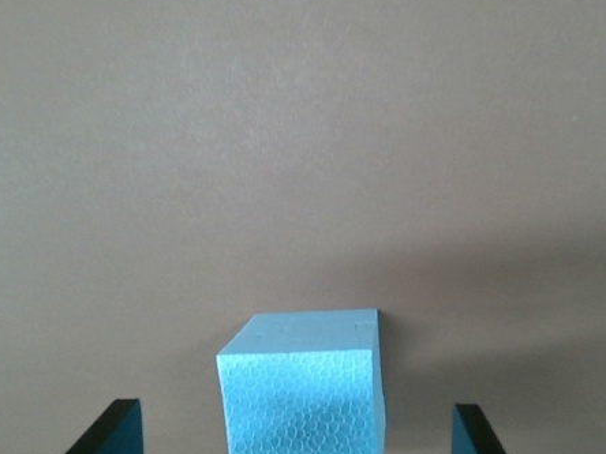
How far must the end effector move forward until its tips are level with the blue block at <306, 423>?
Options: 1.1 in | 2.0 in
1.1 in
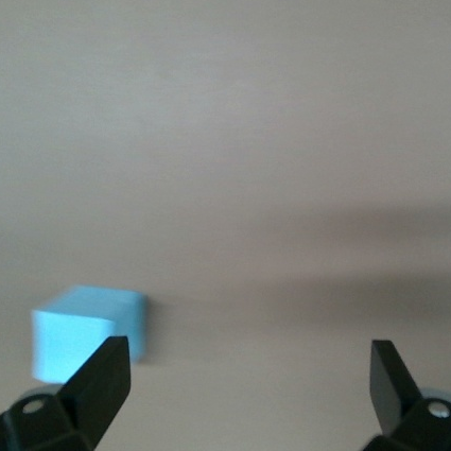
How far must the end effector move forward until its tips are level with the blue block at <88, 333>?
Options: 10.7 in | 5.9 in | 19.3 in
5.9 in
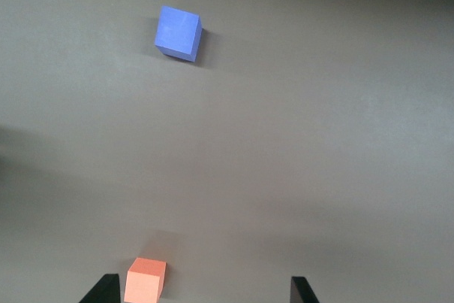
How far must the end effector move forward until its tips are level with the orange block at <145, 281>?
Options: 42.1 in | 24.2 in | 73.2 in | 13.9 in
13.9 in
